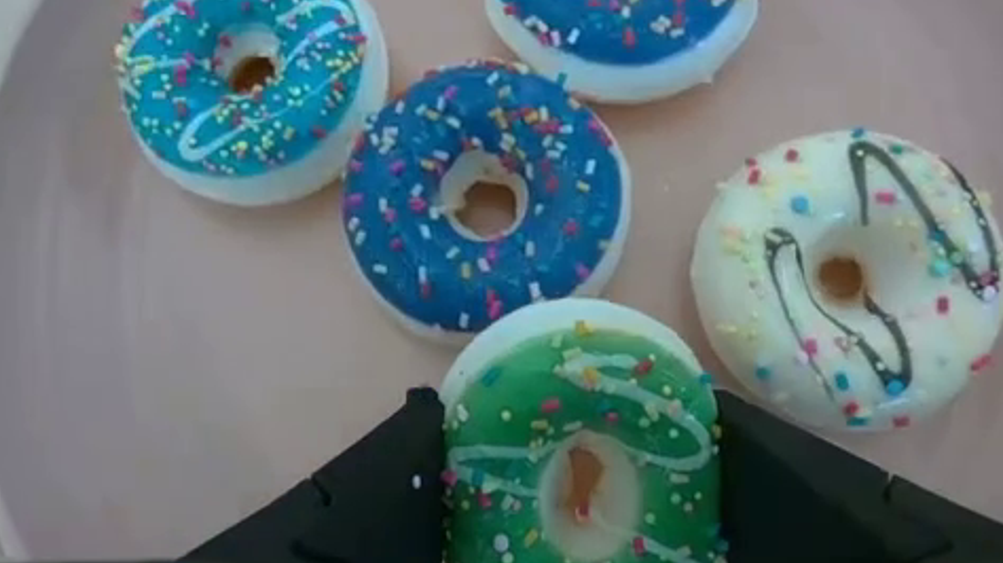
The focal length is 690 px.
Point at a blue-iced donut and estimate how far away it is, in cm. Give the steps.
Location: (250, 49)
Edge pixels: (139, 8), (354, 137)
Size in the image = √((354 - 139)² + (137 - 8)²) = 251 px
Real size ≈ 4.5 cm
Depth = focal length × real size / size in the image = 690 × 4.5 / 251 = 12.4 cm
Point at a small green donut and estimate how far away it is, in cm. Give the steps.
Location: (585, 545)
Edge pixels: (448, 487), (717, 483)
Size in the image = √((717 - 448)² + (487 - 483)²) = 269 px
Real size ≈ 3.5 cm
Depth = focal length × real size / size in the image = 690 × 3.5 / 269 = 9.0 cm
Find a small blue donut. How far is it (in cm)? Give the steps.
Location: (487, 123)
Edge pixels: (350, 239), (616, 147)
Size in the image = √((616 - 350)² + (239 - 147)²) = 281 px
Real size ≈ 4.4 cm
Depth = focal length × real size / size in the image = 690 × 4.4 / 281 = 10.8 cm
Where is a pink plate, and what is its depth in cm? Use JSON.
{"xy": [191, 356], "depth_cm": 12.0}
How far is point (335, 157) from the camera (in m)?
0.118
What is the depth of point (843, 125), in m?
0.119
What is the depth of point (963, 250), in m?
0.100
